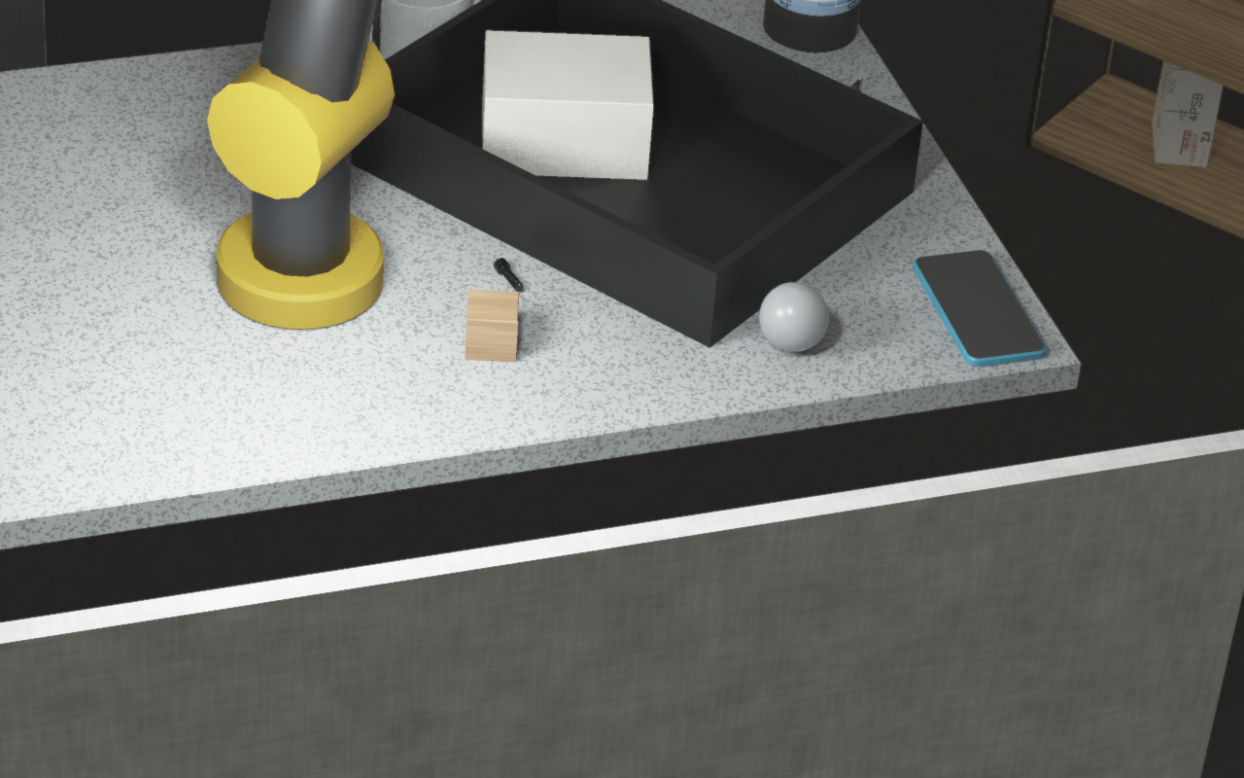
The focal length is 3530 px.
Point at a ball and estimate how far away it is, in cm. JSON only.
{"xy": [794, 316], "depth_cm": 285.4}
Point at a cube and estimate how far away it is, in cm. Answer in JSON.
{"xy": [492, 325], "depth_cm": 283.4}
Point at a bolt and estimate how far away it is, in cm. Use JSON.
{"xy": [507, 273], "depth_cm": 293.6}
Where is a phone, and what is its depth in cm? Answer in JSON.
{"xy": [979, 308], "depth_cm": 294.1}
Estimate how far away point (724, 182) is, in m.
3.072
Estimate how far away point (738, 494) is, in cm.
393.1
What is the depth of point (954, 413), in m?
4.070
